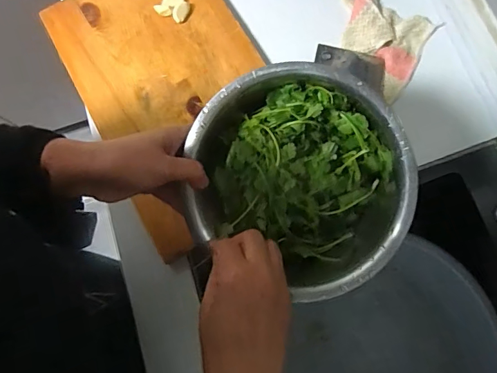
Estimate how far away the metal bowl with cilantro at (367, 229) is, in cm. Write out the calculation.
Opposite edges: (300, 61), (300, 303)
Physical span ≈ 24.1 cm
Span in pixels = 303 − 61 = 242 px
Focal length ≈ 440 px
Depth = focal length × physical span ÷ span in pixels = 440 × 24.1 ÷ 242 = 43.8 cm
